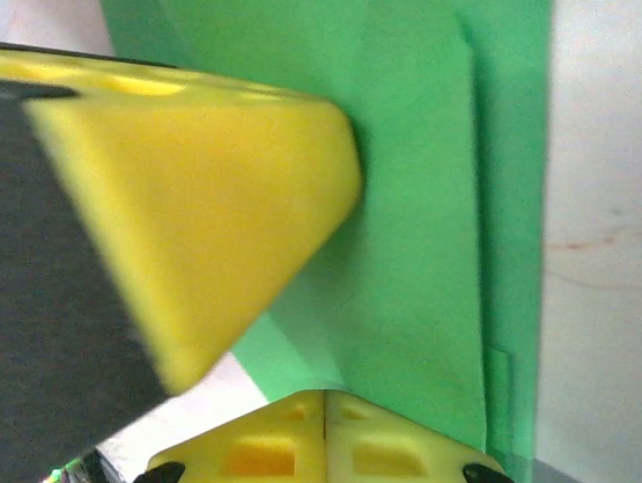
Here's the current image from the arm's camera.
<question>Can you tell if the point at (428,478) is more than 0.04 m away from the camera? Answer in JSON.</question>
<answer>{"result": true}</answer>
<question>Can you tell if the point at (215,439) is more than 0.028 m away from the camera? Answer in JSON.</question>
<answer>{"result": true}</answer>
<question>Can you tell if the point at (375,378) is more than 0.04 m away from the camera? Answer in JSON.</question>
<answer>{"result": true}</answer>
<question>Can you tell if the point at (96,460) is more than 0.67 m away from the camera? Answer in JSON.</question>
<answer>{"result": false}</answer>
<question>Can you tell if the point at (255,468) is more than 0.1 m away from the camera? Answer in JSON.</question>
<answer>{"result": false}</answer>
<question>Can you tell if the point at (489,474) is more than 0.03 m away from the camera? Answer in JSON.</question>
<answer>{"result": true}</answer>
